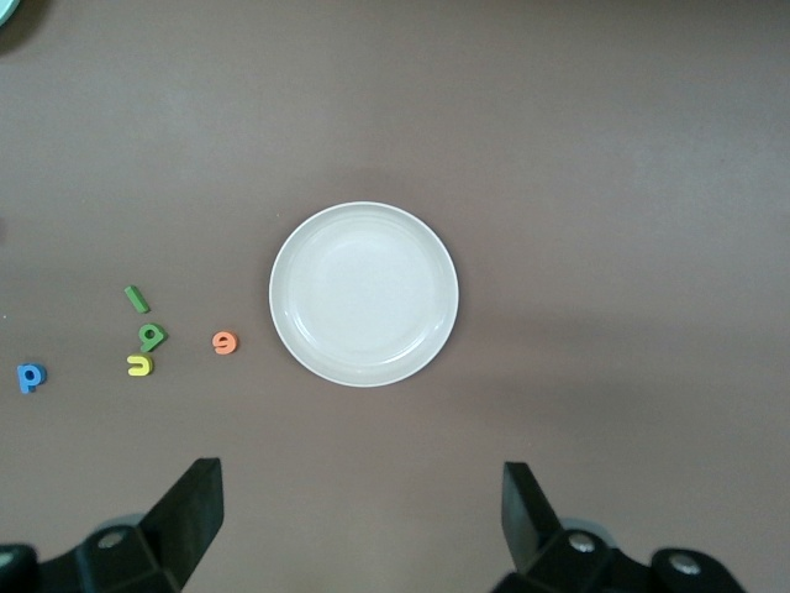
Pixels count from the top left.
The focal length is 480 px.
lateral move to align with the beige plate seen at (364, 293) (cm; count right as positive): -2.2
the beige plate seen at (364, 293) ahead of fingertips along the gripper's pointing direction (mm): 364
